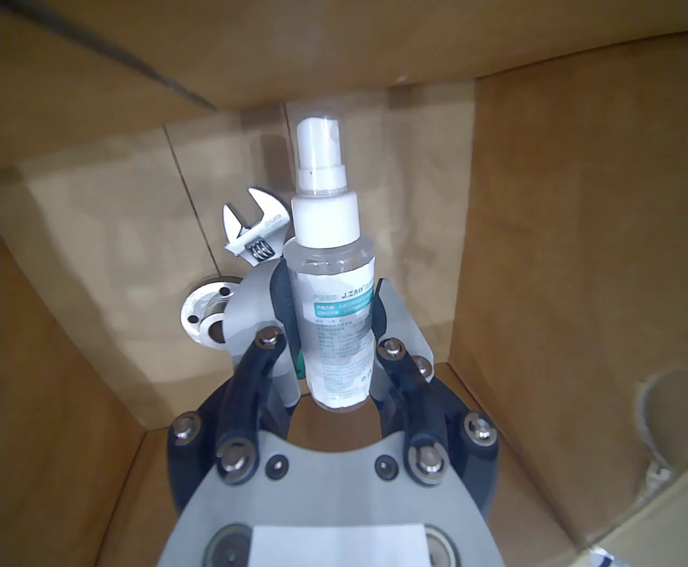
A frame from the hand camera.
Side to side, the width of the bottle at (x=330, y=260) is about 35 mm.
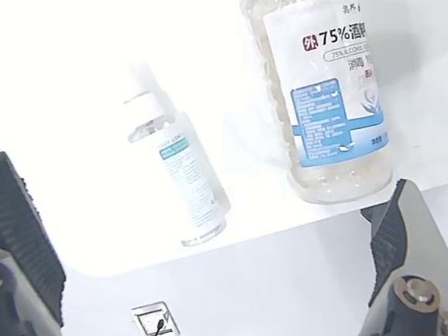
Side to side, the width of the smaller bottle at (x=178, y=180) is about 38 mm.
